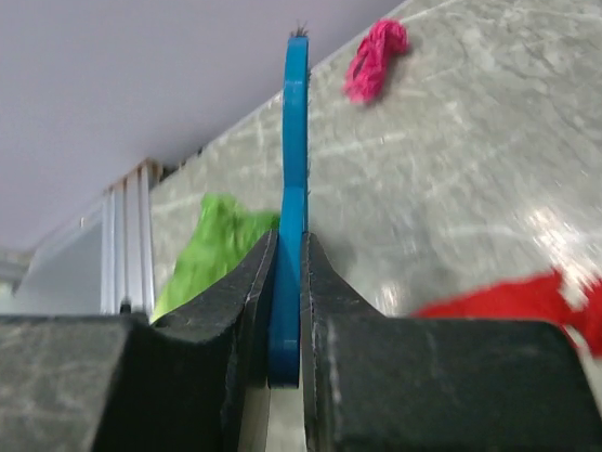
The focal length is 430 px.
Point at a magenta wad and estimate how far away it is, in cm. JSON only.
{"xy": [376, 61], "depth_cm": 37.1}
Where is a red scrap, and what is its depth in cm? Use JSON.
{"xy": [525, 306], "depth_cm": 26.1}
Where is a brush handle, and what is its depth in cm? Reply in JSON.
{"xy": [295, 204], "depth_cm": 15.4}
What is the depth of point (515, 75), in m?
0.32
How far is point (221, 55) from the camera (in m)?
0.46
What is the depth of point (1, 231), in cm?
60.2
